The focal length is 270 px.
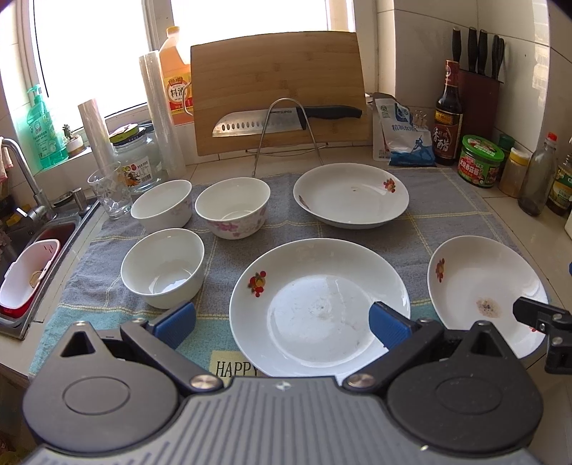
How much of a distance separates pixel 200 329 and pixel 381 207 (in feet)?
1.056

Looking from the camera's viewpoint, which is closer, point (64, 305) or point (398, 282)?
point (398, 282)

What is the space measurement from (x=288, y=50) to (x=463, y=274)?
51.5 centimetres

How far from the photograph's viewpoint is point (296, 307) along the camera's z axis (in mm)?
286

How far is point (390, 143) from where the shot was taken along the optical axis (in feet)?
1.715

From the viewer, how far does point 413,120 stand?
506 mm

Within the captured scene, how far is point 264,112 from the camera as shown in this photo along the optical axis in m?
0.483

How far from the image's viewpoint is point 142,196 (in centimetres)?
42.0

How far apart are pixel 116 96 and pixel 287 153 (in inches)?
22.89

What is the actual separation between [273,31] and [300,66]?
22.1cm

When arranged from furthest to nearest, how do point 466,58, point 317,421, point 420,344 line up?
point 466,58 → point 420,344 → point 317,421

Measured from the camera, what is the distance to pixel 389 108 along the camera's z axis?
1.662 feet

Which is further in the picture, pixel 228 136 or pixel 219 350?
pixel 228 136

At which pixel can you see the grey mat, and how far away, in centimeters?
(447,214), 38.8 centimeters

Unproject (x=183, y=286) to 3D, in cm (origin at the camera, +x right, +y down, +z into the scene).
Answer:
(-10.7, 5.0, 26.8)

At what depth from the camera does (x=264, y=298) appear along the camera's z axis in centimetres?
29.5

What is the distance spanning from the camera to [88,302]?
0.315 meters

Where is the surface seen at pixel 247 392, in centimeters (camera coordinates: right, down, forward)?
(-0.9, 3.6, 5.5)
